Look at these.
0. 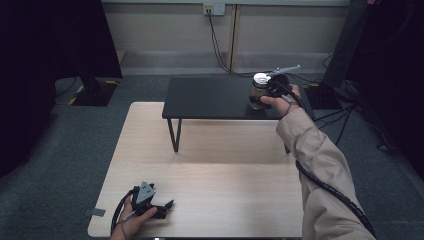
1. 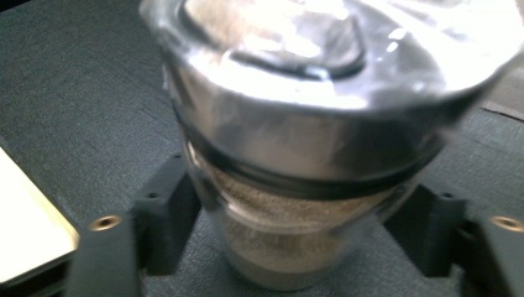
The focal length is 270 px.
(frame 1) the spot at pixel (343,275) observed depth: 15.0 cm
